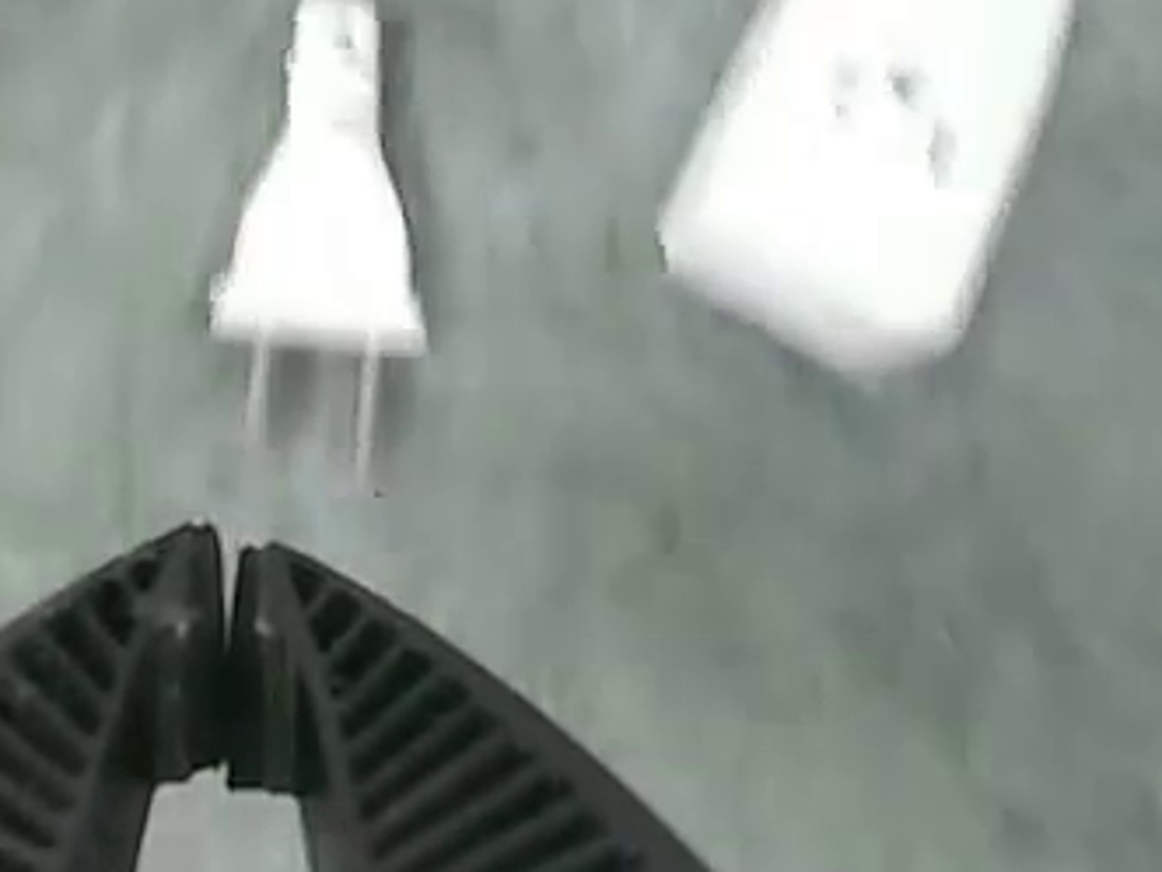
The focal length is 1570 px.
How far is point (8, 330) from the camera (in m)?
0.187
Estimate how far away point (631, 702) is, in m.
0.190
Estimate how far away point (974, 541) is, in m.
0.194
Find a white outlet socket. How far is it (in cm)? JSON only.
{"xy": [873, 159], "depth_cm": 17.0}
